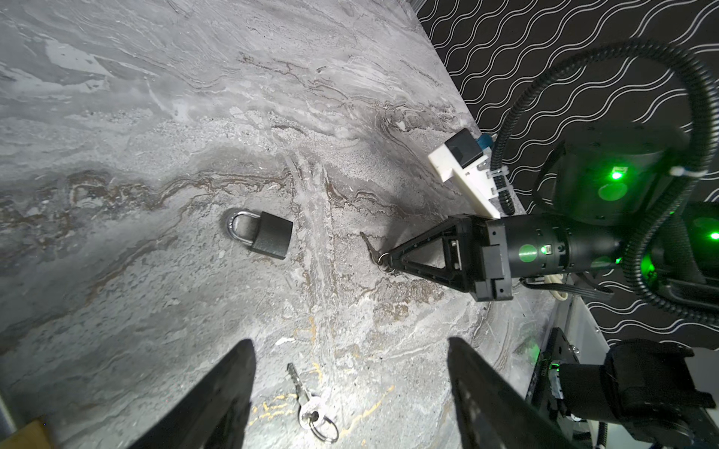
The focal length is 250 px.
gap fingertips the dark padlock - 13cm
